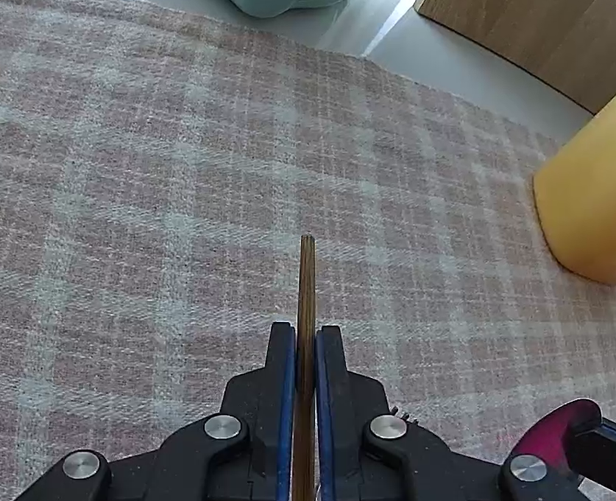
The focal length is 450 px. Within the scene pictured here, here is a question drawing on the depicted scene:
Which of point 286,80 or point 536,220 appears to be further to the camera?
point 536,220

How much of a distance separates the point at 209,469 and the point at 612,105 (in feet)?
1.06

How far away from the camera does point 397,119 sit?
282mm

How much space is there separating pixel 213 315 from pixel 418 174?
6.12 inches

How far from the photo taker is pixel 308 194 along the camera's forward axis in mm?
224

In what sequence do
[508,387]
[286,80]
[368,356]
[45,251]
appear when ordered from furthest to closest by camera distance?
[286,80] > [508,387] > [368,356] > [45,251]

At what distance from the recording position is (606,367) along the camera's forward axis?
27.7 centimetres

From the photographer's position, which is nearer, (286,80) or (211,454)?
(211,454)

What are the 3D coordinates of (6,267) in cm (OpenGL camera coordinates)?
(-11.5, -0.8, -14.6)

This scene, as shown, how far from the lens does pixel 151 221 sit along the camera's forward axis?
0.598ft

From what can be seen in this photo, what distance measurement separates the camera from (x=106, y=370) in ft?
0.49

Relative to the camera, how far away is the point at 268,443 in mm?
76

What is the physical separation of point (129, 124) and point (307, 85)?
0.370 ft

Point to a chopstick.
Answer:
(305, 289)

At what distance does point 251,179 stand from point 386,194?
3.11 inches

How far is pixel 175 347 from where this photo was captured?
0.541 feet

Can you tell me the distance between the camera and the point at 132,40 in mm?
217

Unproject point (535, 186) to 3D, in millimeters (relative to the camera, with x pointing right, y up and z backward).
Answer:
(178, 48, -320)
